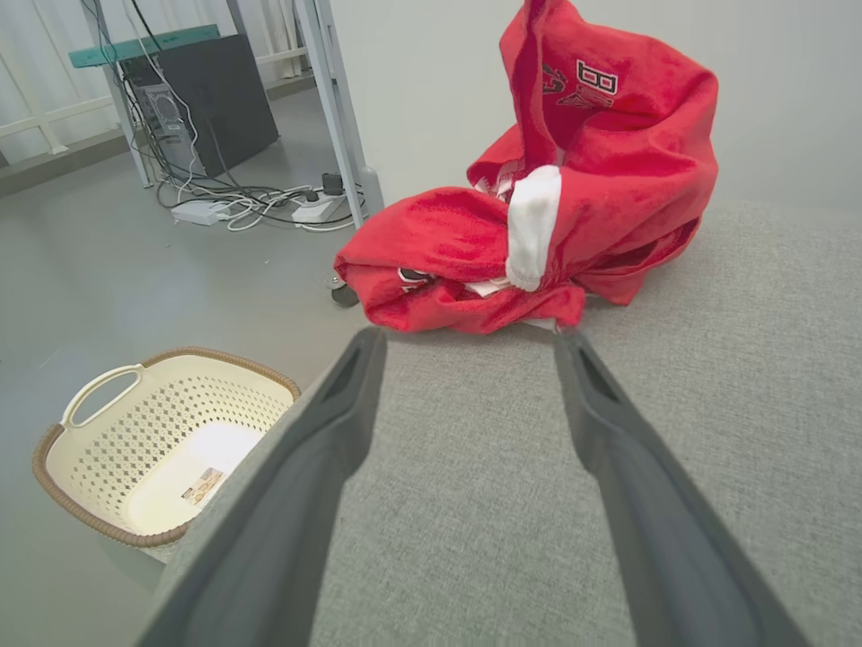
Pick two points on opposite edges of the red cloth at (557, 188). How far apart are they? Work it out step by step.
True size ≈ 20.4 cm
Endpoints: (454, 327), (665, 44)
Apparent size = √((665 − 454)² + (327 − 44)²) = 353 px
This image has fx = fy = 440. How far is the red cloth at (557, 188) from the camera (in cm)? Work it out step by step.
Distance = focal length × true size / apparent size = 440 × 20.4 / 353 = 25.4 cm
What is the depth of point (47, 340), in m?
1.050
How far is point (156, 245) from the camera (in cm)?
137.7
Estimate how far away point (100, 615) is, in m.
0.540
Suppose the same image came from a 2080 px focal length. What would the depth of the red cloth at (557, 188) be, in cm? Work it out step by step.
Distance = focal length × true size / apparent size = 2080 × 20.4 / 353 = 120.2 cm
